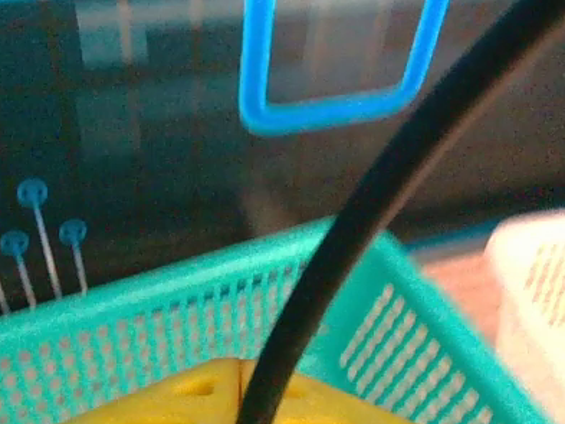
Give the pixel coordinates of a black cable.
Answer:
[367, 204]

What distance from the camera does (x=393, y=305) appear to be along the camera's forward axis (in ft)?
1.13

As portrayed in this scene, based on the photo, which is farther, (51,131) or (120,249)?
(120,249)

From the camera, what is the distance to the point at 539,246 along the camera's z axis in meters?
0.39

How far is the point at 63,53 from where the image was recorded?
10.68 inches

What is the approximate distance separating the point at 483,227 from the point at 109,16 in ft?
1.32

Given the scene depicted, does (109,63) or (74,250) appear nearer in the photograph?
(109,63)

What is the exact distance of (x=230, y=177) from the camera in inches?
14.80

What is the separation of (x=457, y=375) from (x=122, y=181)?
222 millimetres

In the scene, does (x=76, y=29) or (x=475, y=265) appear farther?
(x=475, y=265)

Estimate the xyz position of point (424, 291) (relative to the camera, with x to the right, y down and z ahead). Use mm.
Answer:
(81, 45, 331)

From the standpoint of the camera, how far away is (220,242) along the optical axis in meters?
0.42

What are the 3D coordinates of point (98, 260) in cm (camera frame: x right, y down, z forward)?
(-12.9, 3.4, 38.3)

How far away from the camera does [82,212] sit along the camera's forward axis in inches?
13.66

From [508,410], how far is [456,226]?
26.0 cm

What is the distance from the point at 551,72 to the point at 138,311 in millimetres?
344

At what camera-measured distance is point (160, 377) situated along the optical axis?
1.148 feet

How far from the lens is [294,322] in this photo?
0.174ft
